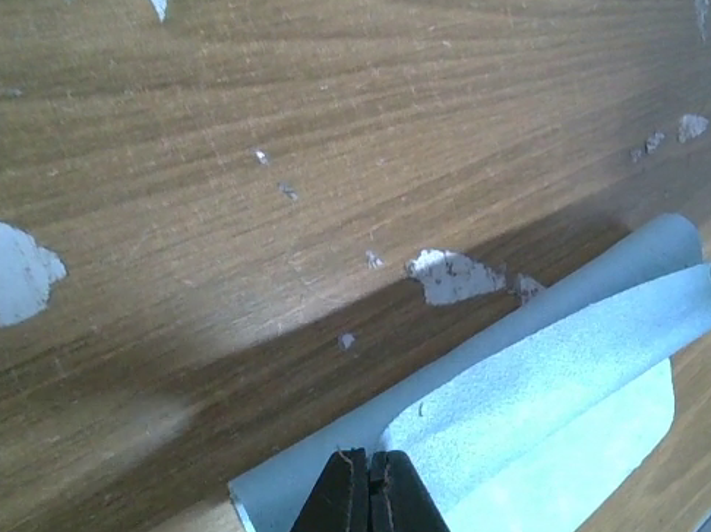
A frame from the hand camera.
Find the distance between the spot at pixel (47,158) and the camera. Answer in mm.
90 mm
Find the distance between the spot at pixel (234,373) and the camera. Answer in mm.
108 mm
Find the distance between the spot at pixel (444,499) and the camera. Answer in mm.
108 mm
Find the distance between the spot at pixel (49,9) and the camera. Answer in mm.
89 mm
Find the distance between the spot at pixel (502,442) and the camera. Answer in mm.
114 mm
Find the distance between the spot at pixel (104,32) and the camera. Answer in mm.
93 mm
